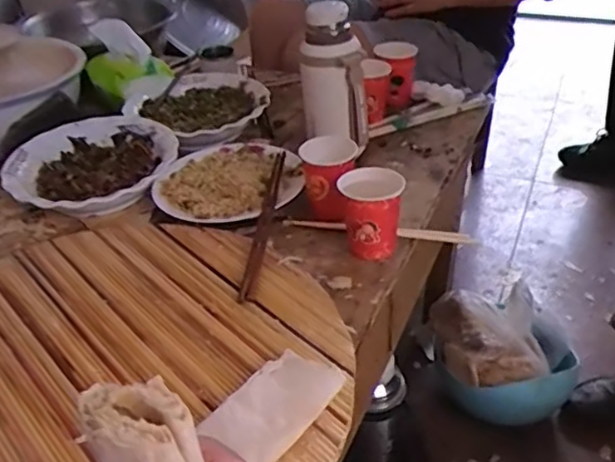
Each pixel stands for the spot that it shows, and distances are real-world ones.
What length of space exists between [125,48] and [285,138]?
0.335 m

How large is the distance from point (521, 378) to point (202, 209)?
59.2 cm

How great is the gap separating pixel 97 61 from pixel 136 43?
8.7cm

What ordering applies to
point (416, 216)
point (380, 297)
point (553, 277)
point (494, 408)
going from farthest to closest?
point (553, 277), point (494, 408), point (416, 216), point (380, 297)

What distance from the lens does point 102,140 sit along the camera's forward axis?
3.088 feet

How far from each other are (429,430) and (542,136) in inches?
53.51

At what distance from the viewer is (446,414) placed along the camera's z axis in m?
1.137

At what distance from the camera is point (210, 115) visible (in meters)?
1.024

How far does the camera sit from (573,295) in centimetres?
143.4

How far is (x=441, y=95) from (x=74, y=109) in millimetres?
585

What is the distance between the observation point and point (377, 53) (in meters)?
1.056

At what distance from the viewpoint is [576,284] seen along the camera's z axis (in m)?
1.447

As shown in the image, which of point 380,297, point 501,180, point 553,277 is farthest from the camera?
point 501,180

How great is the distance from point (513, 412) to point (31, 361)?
76.3cm

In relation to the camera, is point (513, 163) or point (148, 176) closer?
point (148, 176)

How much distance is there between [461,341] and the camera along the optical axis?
1.040 metres

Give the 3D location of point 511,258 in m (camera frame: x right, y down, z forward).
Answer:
(0.496, 0.068, 1.529)

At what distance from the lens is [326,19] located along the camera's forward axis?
2.702ft

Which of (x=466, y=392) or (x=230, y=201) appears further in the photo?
(x=466, y=392)

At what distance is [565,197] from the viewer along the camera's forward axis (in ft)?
5.850

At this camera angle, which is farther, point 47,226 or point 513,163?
point 513,163

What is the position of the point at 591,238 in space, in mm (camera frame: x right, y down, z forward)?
(737, 18, 1635)

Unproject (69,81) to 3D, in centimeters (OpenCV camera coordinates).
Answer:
(-38.5, -24.3, 101.9)
